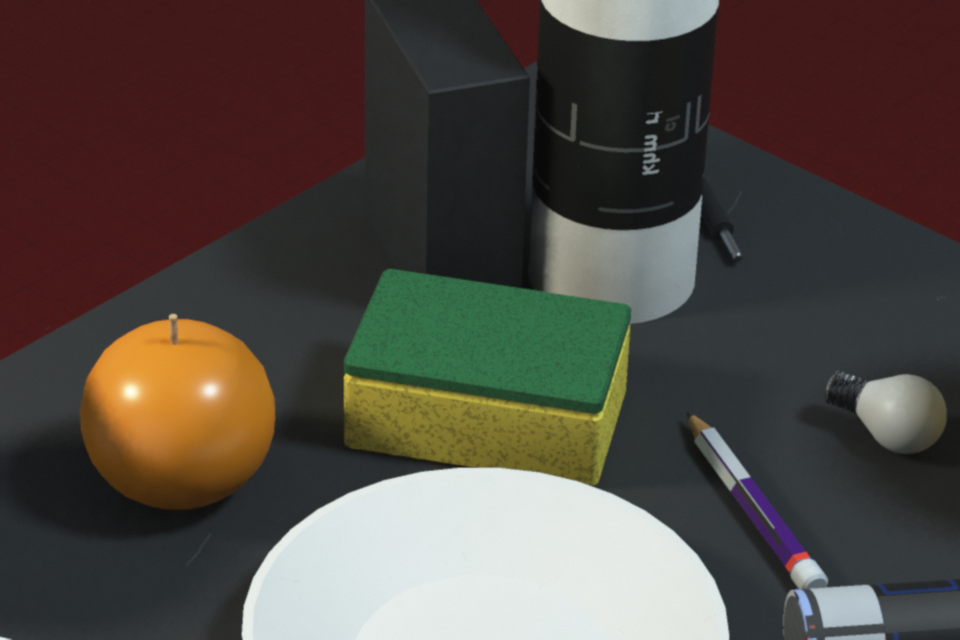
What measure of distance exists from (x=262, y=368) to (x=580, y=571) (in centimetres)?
12.1

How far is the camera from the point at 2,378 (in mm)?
947

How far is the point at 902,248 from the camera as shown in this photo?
102.3 centimetres

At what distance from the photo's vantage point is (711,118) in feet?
8.106

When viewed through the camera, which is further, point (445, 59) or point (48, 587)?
point (445, 59)

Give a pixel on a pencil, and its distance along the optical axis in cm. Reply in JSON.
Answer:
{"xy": [757, 507], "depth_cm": 88.8}

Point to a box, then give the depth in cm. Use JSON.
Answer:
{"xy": [445, 140], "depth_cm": 93.6}

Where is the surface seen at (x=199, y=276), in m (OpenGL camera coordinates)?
(-0.100, 0.016, -0.998)

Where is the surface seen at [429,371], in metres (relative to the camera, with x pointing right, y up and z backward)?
(-0.016, -0.017, -0.895)

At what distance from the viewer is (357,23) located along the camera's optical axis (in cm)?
259.1

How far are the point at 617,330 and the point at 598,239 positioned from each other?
0.055 m

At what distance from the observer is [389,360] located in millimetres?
899

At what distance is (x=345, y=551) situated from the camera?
0.857 metres

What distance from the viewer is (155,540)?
0.881m

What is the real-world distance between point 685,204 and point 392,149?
0.344ft

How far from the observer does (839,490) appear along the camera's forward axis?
0.909 metres

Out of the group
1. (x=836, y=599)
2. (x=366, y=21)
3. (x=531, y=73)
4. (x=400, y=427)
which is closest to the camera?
(x=836, y=599)

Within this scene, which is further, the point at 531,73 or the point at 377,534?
the point at 531,73

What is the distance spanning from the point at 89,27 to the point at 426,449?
172.5cm
